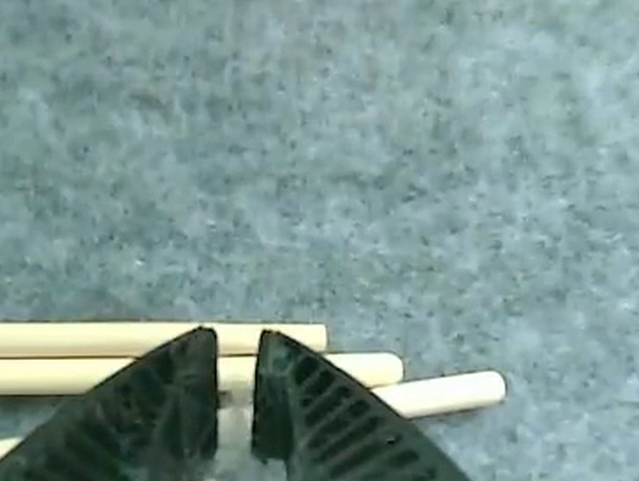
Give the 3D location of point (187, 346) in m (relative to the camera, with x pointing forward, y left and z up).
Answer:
(0.117, 0.019, -0.016)

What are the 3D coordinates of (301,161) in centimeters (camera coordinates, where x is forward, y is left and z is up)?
(14.3, 0.3, 1.4)

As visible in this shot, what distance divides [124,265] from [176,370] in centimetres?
3.1

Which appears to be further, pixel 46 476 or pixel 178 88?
pixel 178 88

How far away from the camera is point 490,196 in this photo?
0.147 m

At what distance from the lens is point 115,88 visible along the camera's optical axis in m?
0.140

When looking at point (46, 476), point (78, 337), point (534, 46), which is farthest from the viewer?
point (534, 46)

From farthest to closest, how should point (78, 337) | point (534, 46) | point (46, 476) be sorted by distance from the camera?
point (534, 46), point (78, 337), point (46, 476)

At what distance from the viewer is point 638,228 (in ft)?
0.492

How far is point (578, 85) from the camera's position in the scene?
0.151 metres

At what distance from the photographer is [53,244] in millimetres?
135

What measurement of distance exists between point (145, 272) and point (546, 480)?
7.8cm

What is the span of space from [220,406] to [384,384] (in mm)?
28

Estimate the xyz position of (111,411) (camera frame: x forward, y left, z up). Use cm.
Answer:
(10.4, 2.7, -2.2)

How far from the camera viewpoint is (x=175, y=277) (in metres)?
0.138

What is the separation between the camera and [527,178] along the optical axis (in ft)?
0.486

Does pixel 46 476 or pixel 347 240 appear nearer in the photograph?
pixel 46 476

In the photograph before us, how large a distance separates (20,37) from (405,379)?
9.2cm

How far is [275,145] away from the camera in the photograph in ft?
0.468

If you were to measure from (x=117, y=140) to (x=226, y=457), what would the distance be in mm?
58

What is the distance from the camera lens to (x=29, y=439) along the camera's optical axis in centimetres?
9.7

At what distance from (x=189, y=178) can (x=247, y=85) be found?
0.020m

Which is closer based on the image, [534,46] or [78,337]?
[78,337]
